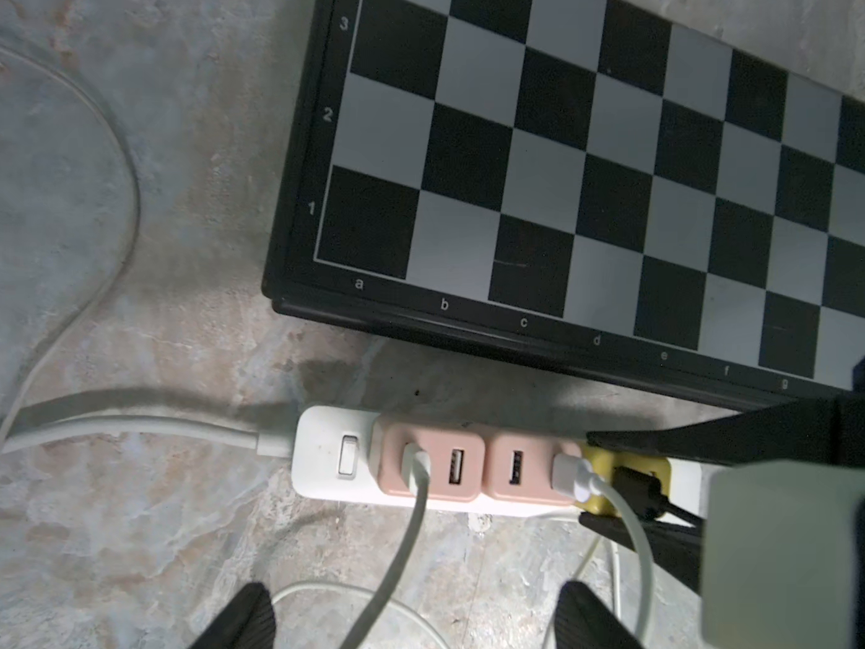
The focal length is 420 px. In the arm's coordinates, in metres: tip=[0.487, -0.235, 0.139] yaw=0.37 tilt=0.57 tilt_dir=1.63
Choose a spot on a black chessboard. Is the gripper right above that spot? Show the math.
Black chessboard: at (597, 169)
Spot straight below the gripper: (374, 508)
Gap right in the image ~ 0.112 m
Gap up in the image ~ 0.152 m
Image right, in the arm's axes = (cos(yaw), sin(yaw)) = (cos(0.37), sin(0.37)) = (0.932, 0.362)
Image up, in the arm's axes = (-sin(yaw), cos(yaw)) = (-0.362, 0.932)
Move = gap right * image right + gap up * image up = 0.112 * (0.932, 0.362) + 0.152 * (-0.362, 0.932) = (0.049, 0.182) m
Goal = tip + move = (0.487, -0.235) + (0.049, 0.182) = (0.536, -0.053) m
Length of the move = sqrt(0.049**2 + 0.182**2) = 0.188 m
Lined up (within 0.02 m)? 0.188 >= 0.02, so no
